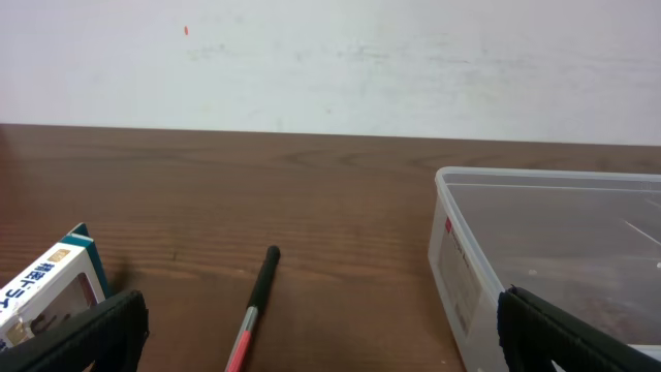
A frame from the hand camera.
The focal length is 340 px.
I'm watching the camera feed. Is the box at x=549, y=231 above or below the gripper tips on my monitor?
above

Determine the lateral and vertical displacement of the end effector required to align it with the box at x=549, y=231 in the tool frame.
23.7cm to the right and 13.2cm down

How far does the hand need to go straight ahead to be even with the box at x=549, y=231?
23.5cm

